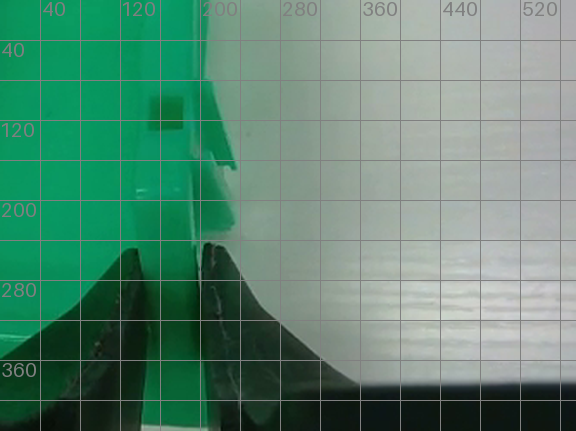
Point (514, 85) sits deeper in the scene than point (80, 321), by 0.11 m.
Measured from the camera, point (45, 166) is 0.20 m away.
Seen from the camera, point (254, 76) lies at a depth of 0.21 m.
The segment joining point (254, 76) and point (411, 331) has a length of 0.09 m.
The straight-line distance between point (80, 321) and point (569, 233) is 0.15 m.
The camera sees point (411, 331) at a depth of 0.19 m.
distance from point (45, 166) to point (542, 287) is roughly 0.15 m
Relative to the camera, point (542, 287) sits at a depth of 0.19 m.
